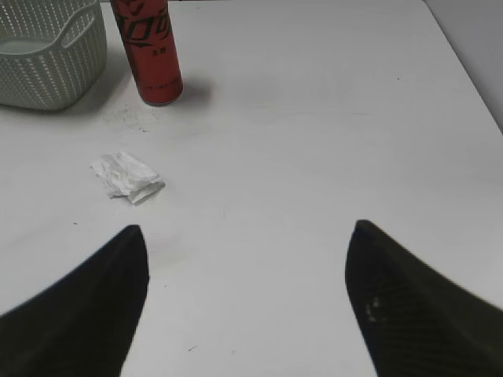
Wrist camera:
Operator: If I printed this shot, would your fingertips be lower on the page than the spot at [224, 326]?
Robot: no
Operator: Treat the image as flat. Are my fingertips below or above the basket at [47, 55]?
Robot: below
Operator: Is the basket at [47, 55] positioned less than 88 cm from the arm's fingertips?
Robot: yes
